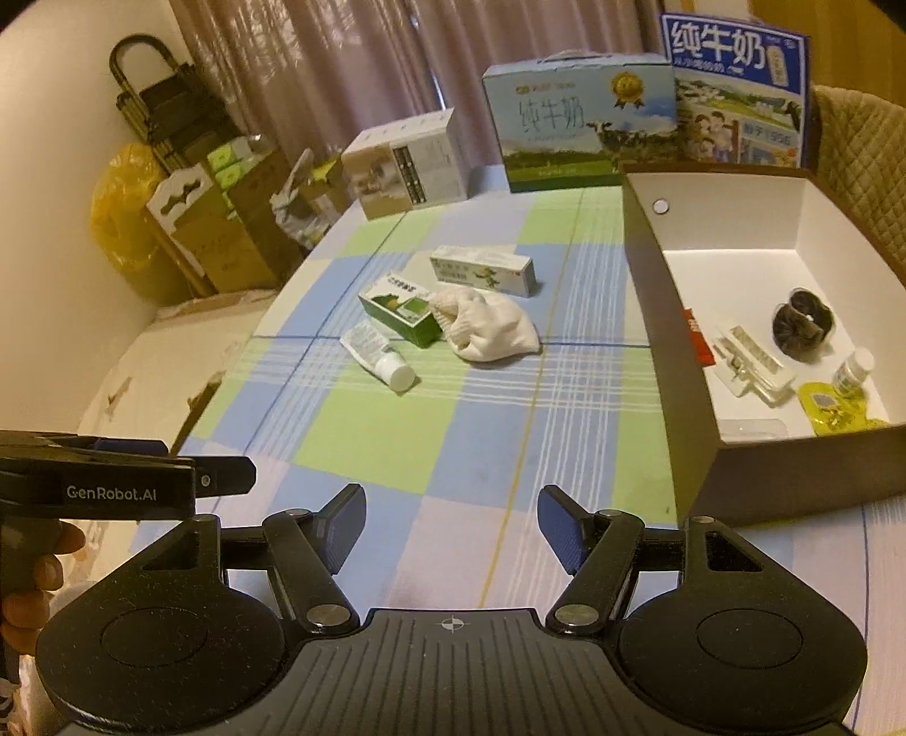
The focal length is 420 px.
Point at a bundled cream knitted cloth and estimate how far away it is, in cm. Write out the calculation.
Location: (486, 325)
Edges: (478, 291), (492, 361)
Size in pixels = sqrt((492 - 478)^2 + (361 - 291)^2) = 71 px
Physical size ≈ 7.0 cm
Depth = focal length * physical size / size in pixels = 420 * 7.0 / 71 = 41.4 cm
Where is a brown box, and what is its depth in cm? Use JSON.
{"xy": [740, 236], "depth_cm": 39.4}
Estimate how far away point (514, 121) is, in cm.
51.4
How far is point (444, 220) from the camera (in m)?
0.614
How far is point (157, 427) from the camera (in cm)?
97.2
